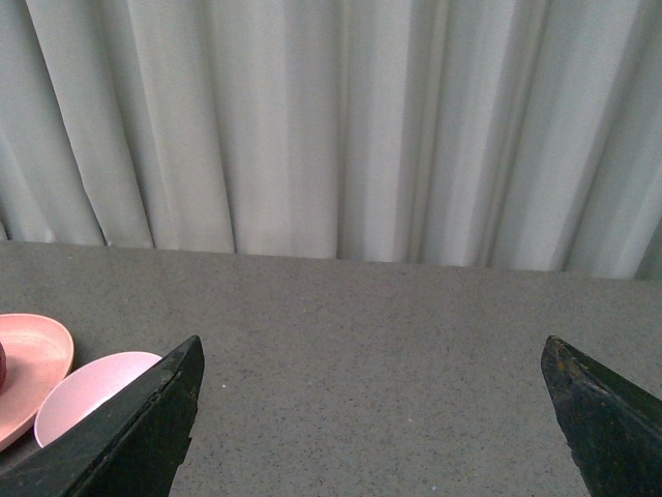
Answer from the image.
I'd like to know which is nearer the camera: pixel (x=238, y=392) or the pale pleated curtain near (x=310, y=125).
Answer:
pixel (x=238, y=392)
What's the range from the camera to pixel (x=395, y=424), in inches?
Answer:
16.6 in
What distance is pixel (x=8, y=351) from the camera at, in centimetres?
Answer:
49.8 cm
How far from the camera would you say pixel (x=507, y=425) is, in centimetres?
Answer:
42.1 cm
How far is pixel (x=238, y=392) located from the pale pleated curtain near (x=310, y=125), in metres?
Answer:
0.368 m
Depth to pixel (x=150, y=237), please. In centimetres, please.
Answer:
72.0 cm
